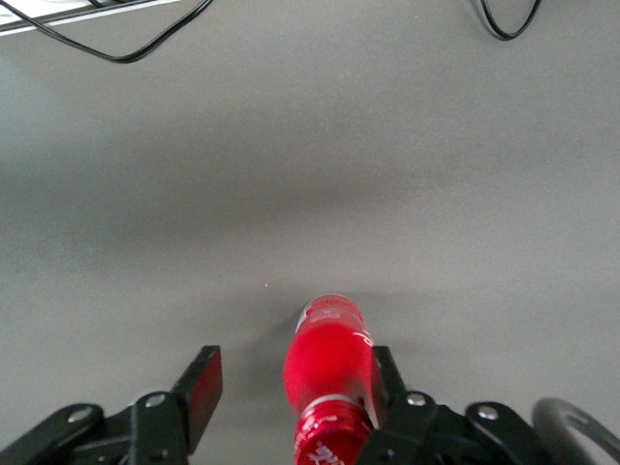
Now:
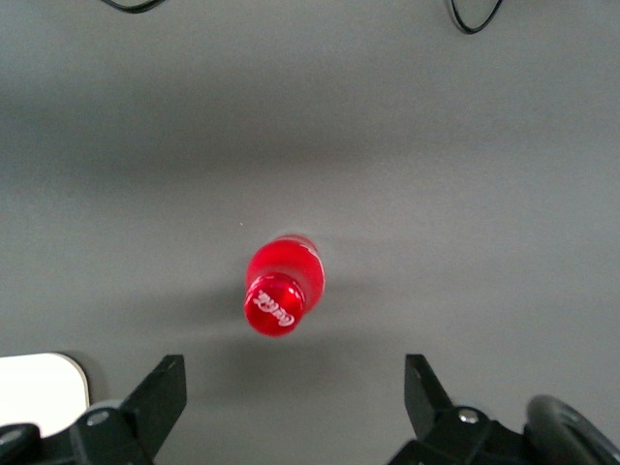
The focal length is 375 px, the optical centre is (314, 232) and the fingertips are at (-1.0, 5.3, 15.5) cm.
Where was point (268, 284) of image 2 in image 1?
[322, 429]
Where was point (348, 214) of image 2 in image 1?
[388, 262]
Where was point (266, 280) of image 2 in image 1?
[319, 422]
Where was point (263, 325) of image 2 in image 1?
out of view
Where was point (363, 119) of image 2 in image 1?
[395, 151]
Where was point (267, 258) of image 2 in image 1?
[312, 364]
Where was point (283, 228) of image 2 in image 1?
[315, 285]
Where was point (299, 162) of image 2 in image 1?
[326, 207]
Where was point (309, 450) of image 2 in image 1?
out of view
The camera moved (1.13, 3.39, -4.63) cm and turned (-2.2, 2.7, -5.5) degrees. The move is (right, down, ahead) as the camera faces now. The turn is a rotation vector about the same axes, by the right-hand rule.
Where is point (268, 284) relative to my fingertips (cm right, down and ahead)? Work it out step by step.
Same point in image 1: (322, 429)
Lens distortion: small
Corrected for the turn = (322, 429) rotated by (2.2, -2.7, 5.5) degrees = (286, 410)
Parallax in y = 410 - 284 = 126 px
Pixels from centre = 410 - 232 = 178 px
Depth = (focal length * move down - pixels from centre * move ahead) / parallax = (375 * 3.39 - 178 * (-4.63)) / 126 = (1271.25 - (-824.14)) / 126 = 2095.39 / 126 = 16.6 cm
Right of the camera = (x - centre x) * depth / focal length = (268 - 314) * 16.6 / 375 = -2.0 cm
Down from the camera = (y - centre y) * depth / focal length = (284 - 232) * 16.6 / 375 = 2.3 cm
Offset = (right, down, depth) - fingertips = (-2.0, 2.3, 16.6) - (-1.0, 5.3, 15.5) = (-1.0, -3.0, 1.1) cm
Between the fingers? no
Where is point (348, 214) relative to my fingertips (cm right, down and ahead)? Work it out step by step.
Same point in image 1: (388, 262)
Lens distortion: small
Corrected for the turn = (388, 262) rotated by (2.2, -2.7, 5.5) degrees = (367, 253)
Parallax in y = 253 - 214 = 39 px
Pixels from centre = 253 - 232 = 21 px
Depth = (focal length * move down - pixels from centre * move ahead) / parallax = (375 * 3.39 - 21 * (-4.63)) / 39 = (1271.25 - (-97.23)) / 39 = 1368.48 / 39 = 35.1 cm
Right of the camera = (x - centre x) * depth / focal length = (348 - 314) * 35.1 / 375 = 3.2 cm
Down from the camera = (y - centre y) * depth / focal length = (214 - 232) * 35.1 / 375 = -1.7 cm
Offset = (right, down, depth) - fingertips = (3.2, -1.7, 35.1) - (-1.0, 5.3, 15.5) = (4.2, -7.0, 19.6) cm
Between the fingers? no
